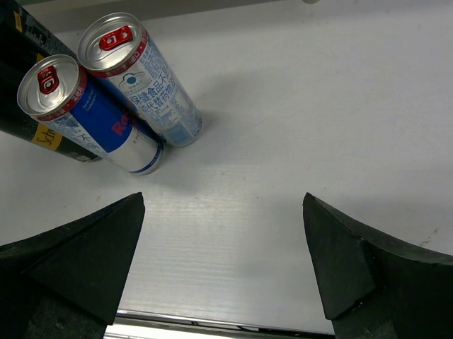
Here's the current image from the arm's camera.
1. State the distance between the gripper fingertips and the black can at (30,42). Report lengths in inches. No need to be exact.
approx. 9in
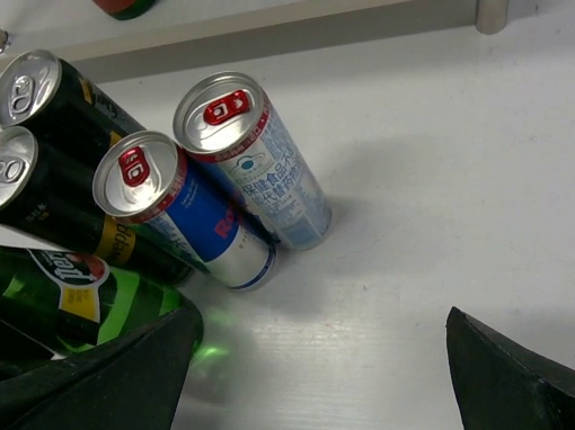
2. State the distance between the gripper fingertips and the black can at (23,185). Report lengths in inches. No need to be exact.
approx. 7in
